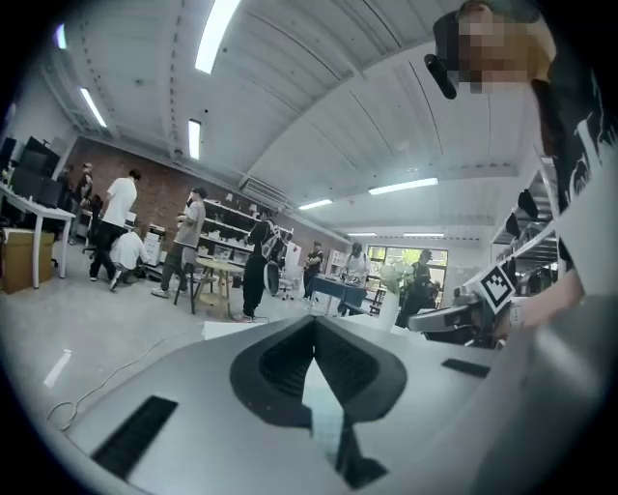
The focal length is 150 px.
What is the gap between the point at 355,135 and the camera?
1809 mm

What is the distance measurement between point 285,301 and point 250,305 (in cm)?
164.6

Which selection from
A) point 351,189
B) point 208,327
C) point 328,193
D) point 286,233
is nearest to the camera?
point 208,327

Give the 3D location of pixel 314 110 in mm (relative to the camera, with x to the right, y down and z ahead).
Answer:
(22, -1642, 1381)

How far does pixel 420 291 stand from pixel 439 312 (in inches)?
40.20

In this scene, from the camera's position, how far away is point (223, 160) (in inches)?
116.62

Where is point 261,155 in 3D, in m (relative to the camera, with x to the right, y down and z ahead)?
(-1.071, -1.919, 2.669)

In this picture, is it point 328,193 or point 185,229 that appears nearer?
point 185,229

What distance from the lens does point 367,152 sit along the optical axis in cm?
206.4

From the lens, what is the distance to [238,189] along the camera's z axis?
13.012ft

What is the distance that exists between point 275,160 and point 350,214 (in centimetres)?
284.9

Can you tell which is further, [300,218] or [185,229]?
[300,218]

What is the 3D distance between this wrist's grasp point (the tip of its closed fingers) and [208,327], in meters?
0.375

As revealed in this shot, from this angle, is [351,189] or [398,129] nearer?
[398,129]

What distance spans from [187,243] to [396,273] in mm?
2545

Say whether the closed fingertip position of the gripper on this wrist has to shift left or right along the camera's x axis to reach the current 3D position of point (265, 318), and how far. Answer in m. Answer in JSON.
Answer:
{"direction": "left", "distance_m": 0.761}

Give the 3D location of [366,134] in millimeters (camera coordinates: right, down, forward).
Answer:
(780, -1621, 1737)

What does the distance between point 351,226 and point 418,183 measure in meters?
3.243

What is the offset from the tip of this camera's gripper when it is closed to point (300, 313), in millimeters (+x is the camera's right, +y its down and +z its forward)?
(-241, 1287, 2654)

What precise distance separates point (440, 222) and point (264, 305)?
4.858 metres

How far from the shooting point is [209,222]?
3163mm

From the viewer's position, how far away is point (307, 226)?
17.722 feet

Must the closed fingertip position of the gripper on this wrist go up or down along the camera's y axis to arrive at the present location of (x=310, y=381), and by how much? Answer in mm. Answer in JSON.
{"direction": "down", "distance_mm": 211}

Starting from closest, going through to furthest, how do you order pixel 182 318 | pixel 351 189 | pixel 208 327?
1. pixel 208 327
2. pixel 182 318
3. pixel 351 189

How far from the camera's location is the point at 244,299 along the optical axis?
1810 millimetres

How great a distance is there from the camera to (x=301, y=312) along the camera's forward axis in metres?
2.802

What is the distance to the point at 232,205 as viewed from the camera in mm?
3650
